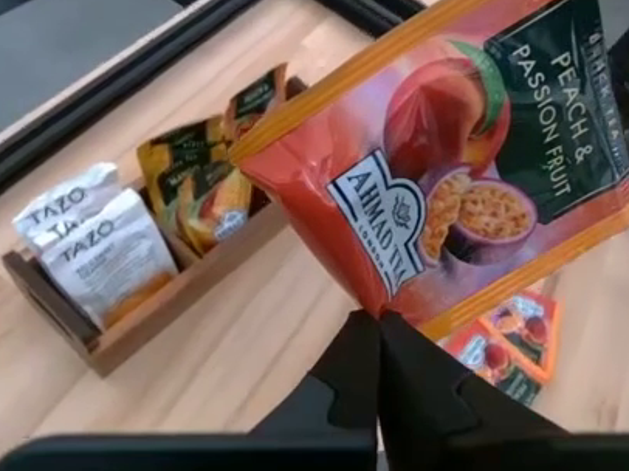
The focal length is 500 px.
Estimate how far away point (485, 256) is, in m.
0.110
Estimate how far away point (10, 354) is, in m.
0.307
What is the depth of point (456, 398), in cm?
6.7
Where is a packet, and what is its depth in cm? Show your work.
Pixel: (439, 163)
Edges: (313, 252), (607, 68)
Apparent size = sqrt((607 - 313)^2 + (252 - 68)^2) = 347 px
Physical size: about 7.0 cm
Distance from the camera = focal length * physical size / apparent size = 500 * 7.0 / 347 = 10.1 cm
